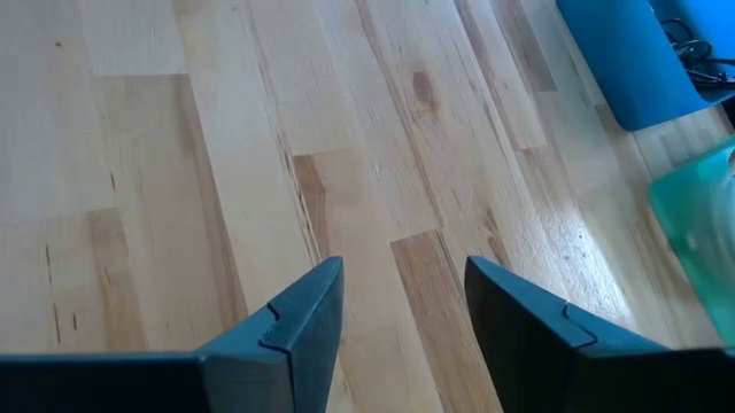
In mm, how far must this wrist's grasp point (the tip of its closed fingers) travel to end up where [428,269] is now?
125

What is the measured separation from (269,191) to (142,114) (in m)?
0.072

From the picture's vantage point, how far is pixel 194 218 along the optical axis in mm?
182

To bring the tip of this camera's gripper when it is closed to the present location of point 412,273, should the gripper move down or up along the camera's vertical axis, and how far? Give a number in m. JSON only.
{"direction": "down", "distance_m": 0.022}

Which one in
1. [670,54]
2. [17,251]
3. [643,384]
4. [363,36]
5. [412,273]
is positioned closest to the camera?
[643,384]

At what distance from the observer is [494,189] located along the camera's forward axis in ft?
0.893

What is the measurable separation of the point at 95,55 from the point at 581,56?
40.8cm

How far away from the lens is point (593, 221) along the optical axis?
1.017 feet

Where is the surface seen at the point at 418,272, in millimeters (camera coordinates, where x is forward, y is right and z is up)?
(226, 27, -40)

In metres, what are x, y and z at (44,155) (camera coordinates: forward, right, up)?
(0.163, -0.147, 0.023)

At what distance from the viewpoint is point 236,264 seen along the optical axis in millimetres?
184

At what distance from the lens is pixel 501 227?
0.265 meters

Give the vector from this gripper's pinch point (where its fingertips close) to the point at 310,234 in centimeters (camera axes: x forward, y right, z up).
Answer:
(9.5, -4.6, 0.3)

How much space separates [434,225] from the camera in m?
0.241

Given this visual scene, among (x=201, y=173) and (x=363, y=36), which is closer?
(x=201, y=173)

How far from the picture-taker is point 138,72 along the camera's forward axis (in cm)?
19.0

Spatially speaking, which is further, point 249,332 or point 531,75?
point 531,75

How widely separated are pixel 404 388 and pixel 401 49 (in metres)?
0.227

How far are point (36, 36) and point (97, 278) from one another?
0.120 m

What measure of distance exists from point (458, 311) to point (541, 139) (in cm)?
17.1

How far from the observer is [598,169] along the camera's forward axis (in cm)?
33.4

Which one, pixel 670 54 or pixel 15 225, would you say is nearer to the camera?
pixel 15 225

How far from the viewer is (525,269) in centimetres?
26.3

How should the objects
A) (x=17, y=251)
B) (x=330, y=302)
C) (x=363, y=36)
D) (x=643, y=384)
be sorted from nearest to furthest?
(x=643, y=384), (x=330, y=302), (x=17, y=251), (x=363, y=36)

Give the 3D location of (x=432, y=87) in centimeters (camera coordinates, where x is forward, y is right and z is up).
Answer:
(27.6, 4.3, 8.8)

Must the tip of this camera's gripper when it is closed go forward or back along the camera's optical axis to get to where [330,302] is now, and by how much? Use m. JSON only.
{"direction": "back", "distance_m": 0.026}

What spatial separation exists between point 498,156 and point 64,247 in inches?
10.52
